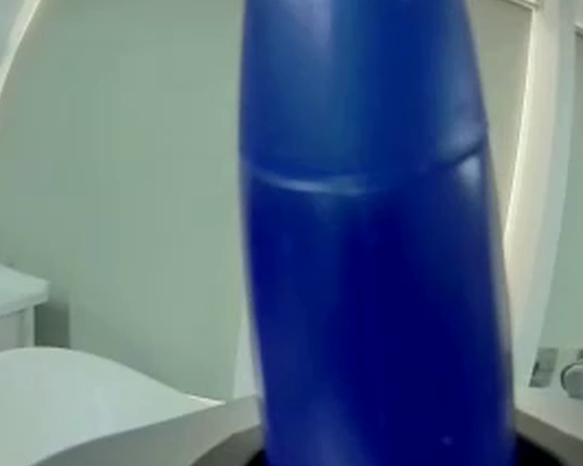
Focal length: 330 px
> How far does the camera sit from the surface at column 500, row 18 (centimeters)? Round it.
Looks like 123 cm.
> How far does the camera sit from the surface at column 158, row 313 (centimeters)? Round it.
Looks like 133 cm.
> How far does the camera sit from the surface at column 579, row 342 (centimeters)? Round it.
Looks like 118 cm.
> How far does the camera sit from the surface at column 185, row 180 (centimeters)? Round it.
Looks like 133 cm.
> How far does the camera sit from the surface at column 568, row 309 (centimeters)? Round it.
Looks like 119 cm.
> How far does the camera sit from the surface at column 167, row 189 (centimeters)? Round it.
Looks like 134 cm.
